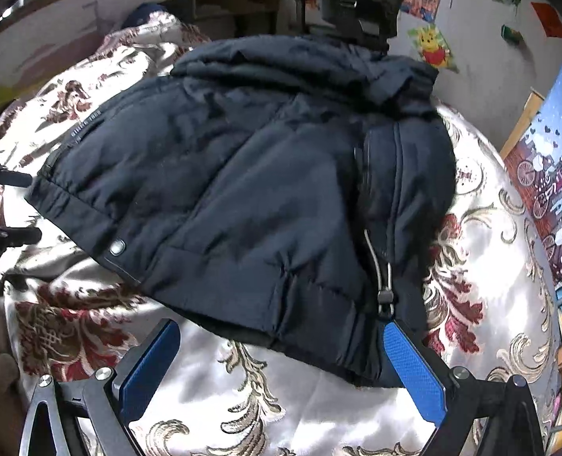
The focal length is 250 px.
> camera to the spot at pixel (308, 365) distance pls
Measure in cm.
14.2 cm.
> Now determine: the spot at pixel (218, 350) or the spot at pixel (93, 143), which is farther from the camera?
The spot at pixel (93, 143).
> What is the depth value of the spot at pixel (151, 160) in cm?
20.4 cm.
> How far are the spot at pixel (308, 365) and the spot at pixel (93, 143) from each other in cm?
30.4 cm.
